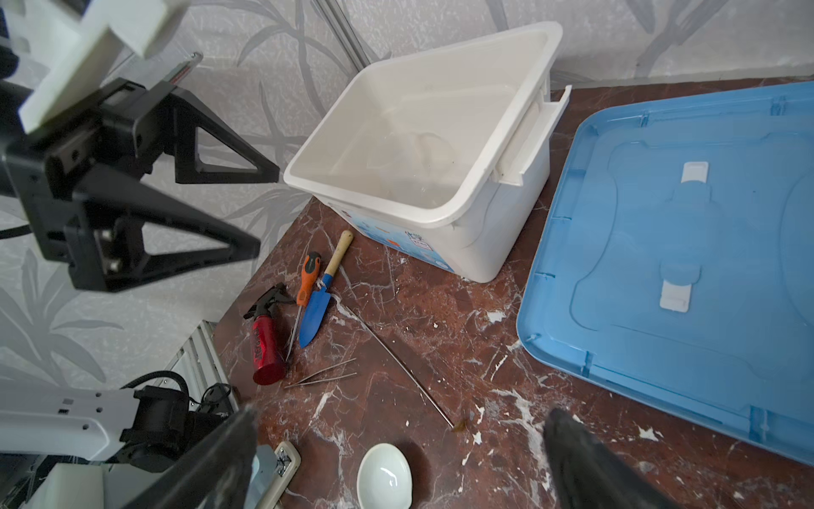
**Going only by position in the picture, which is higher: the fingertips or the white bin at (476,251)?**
the white bin at (476,251)

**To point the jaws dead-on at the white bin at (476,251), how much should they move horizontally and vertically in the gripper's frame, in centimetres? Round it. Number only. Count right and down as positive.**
9, 4

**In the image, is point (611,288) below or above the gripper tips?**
above

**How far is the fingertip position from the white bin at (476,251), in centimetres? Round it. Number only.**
23

